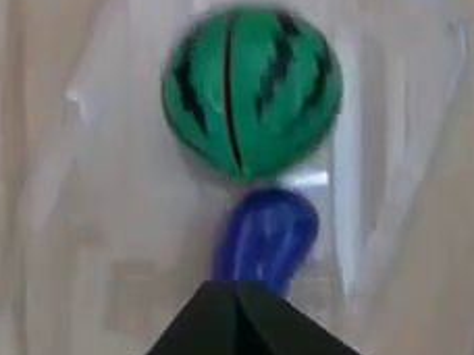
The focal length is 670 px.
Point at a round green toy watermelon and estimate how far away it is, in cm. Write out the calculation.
Pixel: (254, 88)
Edges: (191, 151), (314, 28)
Apparent size = √((314 − 191)² + (151 − 28)²) = 174 px
Actual size ≈ 5.7 cm
Distance = focal length × actual size / apparent size = 670 × 5.7 / 174 = 21.9 cm
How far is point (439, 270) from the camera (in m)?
0.263
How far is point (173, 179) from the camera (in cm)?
27.2
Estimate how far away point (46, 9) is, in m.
0.280
